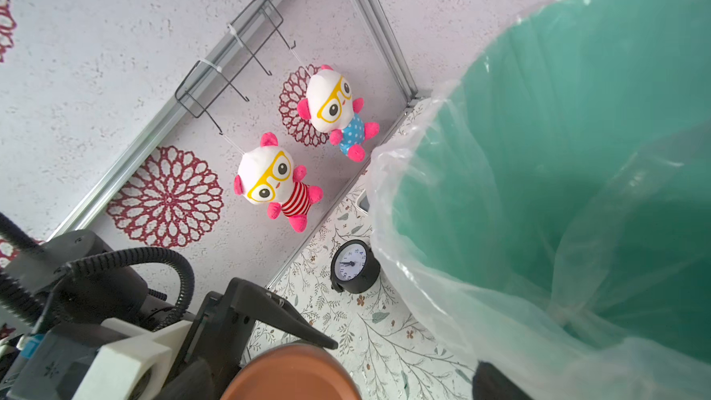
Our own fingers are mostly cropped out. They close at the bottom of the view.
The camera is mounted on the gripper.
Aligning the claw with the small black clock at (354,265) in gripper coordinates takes 1.7 centimetres to the right and 18.8 centimetres down.
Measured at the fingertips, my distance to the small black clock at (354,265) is 39.2 centimetres.
